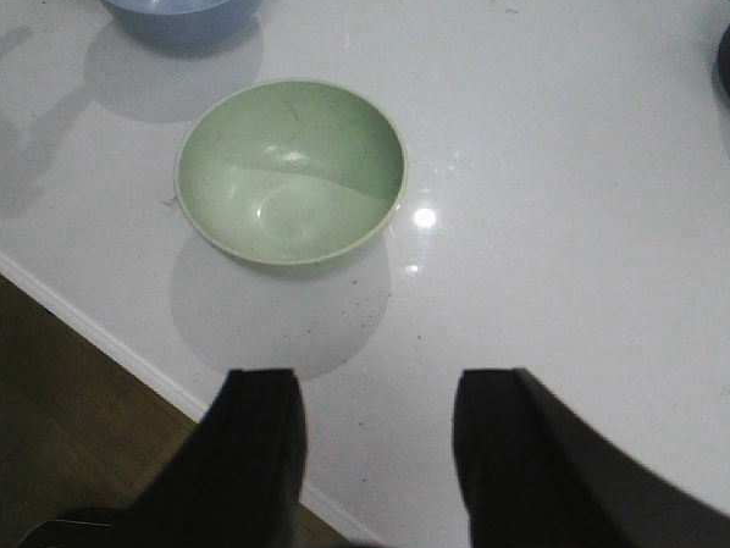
What's the camera depth reading for the point at (433,402)?
344 mm
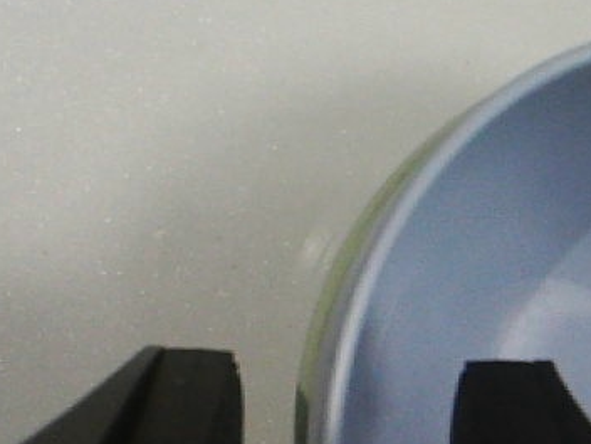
What's the camera depth reading for the point at (459,110)?
202 mm
